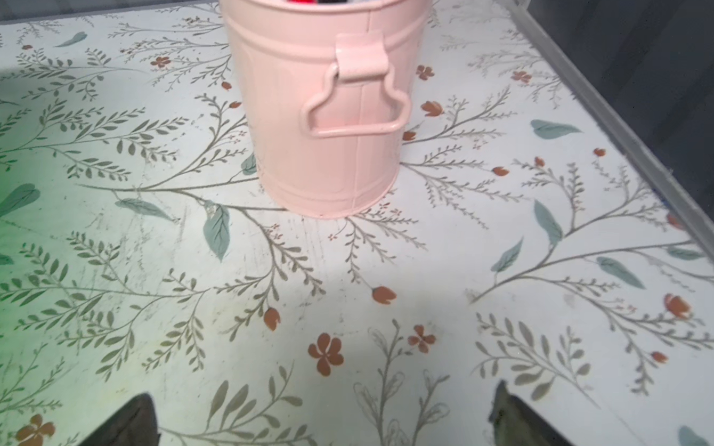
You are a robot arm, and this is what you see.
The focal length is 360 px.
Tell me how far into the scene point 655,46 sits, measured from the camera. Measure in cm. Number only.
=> 29
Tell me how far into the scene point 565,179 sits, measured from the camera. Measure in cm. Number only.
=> 24
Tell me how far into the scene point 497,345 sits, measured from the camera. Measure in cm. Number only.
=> 18
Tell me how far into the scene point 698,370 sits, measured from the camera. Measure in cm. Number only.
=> 18
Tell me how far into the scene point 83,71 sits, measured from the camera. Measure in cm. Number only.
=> 27
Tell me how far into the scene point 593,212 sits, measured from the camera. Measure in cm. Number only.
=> 23
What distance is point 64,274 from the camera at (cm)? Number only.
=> 18
